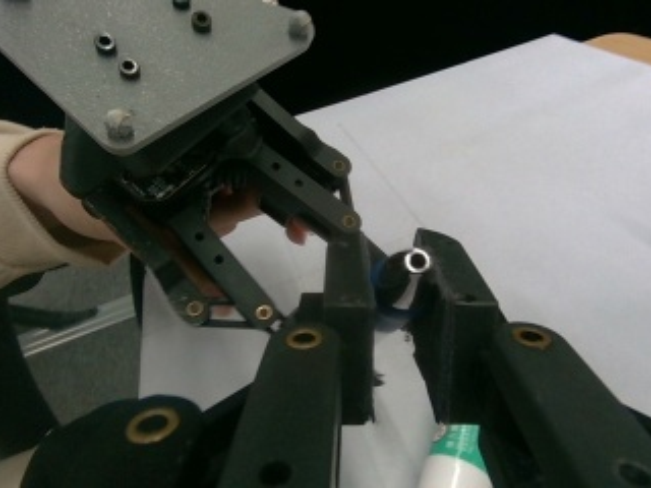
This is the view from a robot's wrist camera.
Work out how far the tube at x=454, y=452 is from the camera's viewpoint.
Answer: 16.5 centimetres
Depth reading at pixel x=491, y=184?
Answer: 32.7 centimetres
closest to cam between pixel x=487, y=389 and pixel x=554, y=261?
Answer: pixel x=487, y=389
Give me the depth of pixel x=114, y=377.
Answer: 126.3 centimetres
Find the depth of pixel x=499, y=257.
Answer: 26.9 centimetres
How far is pixel x=477, y=377 from where the picture was taken?
Answer: 7.5 centimetres
